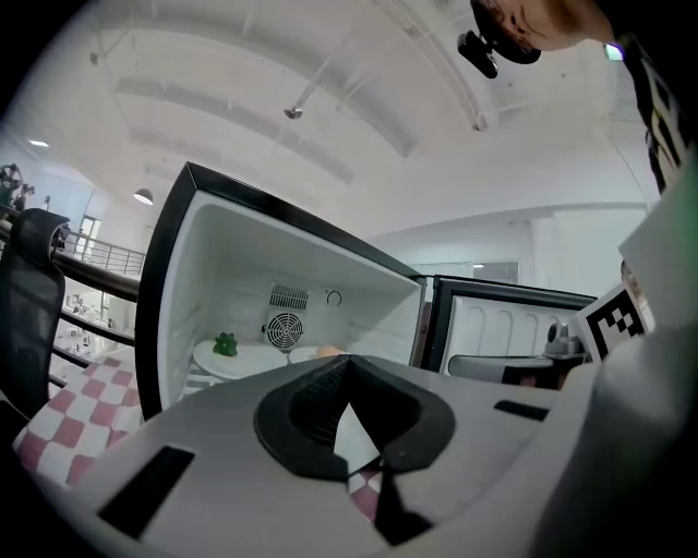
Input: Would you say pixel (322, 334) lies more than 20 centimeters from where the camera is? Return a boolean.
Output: True
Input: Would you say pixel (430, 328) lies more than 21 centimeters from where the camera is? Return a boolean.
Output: True
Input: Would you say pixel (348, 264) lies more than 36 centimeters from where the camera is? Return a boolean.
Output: False
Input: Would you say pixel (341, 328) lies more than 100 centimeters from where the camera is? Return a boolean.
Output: False
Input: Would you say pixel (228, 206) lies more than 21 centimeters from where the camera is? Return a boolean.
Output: False
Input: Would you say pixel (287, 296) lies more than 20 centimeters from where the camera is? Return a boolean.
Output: True
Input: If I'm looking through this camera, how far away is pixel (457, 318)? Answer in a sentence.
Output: From the viewpoint of this photo, pixel (457, 318) is 26.4 centimeters away.
